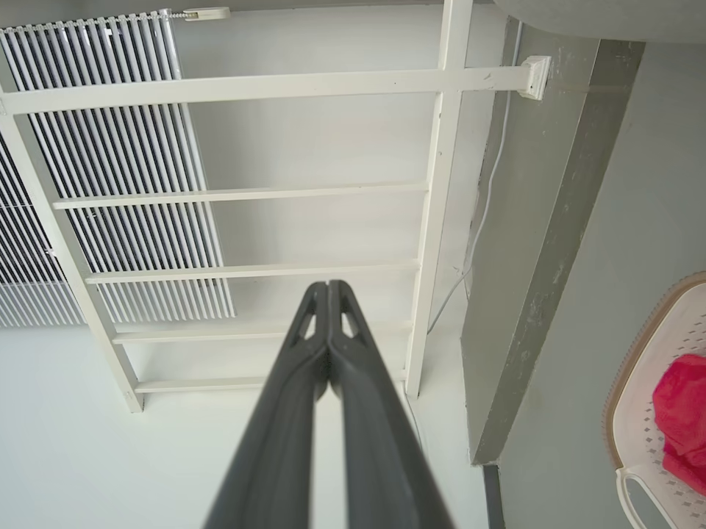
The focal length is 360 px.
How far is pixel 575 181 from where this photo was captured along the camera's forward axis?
63.8 centimetres

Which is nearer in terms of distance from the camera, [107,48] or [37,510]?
[107,48]

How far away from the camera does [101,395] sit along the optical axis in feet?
3.368

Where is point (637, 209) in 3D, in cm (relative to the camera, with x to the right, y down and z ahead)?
(42.8, -8.2, 57.8)

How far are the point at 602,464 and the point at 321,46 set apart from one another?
1.023 m

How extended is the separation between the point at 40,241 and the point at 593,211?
132.2 centimetres

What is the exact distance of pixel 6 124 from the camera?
0.595m

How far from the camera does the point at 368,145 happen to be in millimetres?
952

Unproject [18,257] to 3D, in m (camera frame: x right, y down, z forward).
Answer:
(-0.976, -0.020, 0.938)

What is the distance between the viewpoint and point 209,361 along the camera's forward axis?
105.4 centimetres

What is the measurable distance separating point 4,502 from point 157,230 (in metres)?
0.973

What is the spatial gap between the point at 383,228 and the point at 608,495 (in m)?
0.752

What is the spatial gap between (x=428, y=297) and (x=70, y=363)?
110.5 centimetres

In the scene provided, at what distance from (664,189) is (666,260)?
0.099 m

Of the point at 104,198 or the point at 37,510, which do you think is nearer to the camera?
the point at 104,198

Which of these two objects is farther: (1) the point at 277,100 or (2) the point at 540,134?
(1) the point at 277,100

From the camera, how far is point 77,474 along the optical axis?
961mm

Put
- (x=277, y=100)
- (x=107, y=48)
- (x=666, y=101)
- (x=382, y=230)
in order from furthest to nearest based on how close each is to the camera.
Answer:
(x=382, y=230) > (x=277, y=100) > (x=107, y=48) > (x=666, y=101)

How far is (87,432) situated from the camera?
996mm

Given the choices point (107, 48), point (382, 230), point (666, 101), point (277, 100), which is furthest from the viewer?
point (382, 230)

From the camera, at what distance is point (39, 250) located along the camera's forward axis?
3.065ft

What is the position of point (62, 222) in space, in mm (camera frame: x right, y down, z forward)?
(-632, -92, 718)

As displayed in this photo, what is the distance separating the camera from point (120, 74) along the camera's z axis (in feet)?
2.244
